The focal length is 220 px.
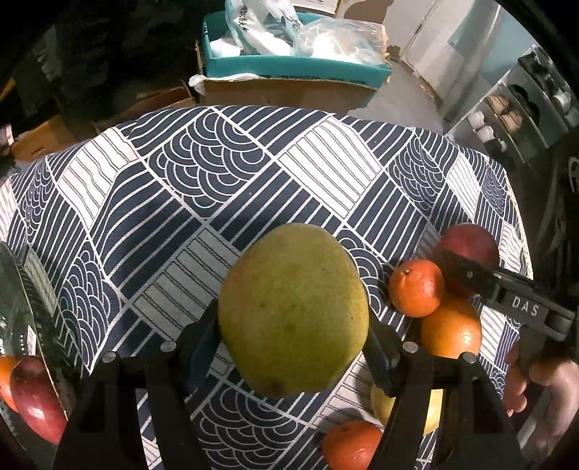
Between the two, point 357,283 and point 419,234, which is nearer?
point 357,283

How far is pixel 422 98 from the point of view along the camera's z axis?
0.981 metres

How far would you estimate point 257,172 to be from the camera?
0.515ft

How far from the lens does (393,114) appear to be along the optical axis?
2.700ft

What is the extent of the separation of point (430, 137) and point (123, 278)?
327 mm

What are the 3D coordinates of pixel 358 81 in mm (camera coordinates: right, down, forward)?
(133, -307, 323)

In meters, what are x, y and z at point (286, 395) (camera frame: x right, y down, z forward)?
(0.000, 0.061, 0.074)

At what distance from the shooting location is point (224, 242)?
141 mm

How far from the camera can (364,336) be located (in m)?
0.080

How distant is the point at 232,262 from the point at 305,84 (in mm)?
338

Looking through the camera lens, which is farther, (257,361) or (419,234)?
(419,234)

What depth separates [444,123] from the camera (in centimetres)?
94.9

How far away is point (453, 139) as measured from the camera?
85.4cm

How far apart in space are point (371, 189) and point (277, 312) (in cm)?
15.3

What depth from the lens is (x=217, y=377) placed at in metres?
0.114

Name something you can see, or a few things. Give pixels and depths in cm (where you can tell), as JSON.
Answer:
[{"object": "patterned tablecloth", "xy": [216, 187], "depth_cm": 14.7}, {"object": "yellow fruit", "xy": [384, 405], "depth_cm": 10.4}, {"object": "dark container", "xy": [21, 307]}, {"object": "small tangerine", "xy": [416, 287], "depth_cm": 13.5}, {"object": "red apple", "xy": [37, 405]}, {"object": "large orange", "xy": [451, 327], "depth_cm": 12.1}]

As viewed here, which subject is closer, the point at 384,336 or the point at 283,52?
the point at 384,336

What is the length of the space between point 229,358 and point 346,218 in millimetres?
134
